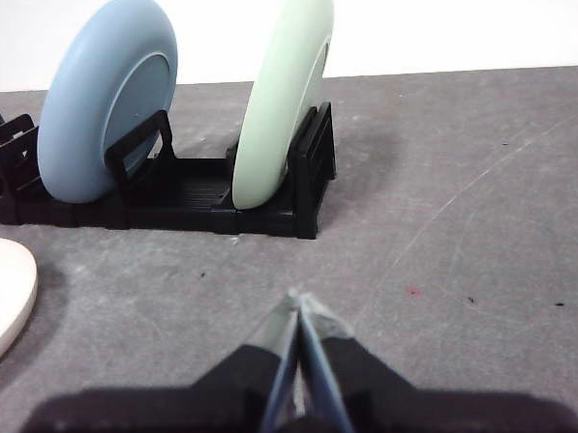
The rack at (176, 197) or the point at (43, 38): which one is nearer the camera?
The rack at (176, 197).
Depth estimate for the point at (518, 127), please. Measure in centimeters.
49.9 cm.
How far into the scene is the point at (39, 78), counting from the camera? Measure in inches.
36.0 in.
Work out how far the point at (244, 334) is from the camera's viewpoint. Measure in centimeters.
28.7 cm.
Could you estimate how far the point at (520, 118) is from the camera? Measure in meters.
0.517 m.
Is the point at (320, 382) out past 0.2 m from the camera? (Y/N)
N.
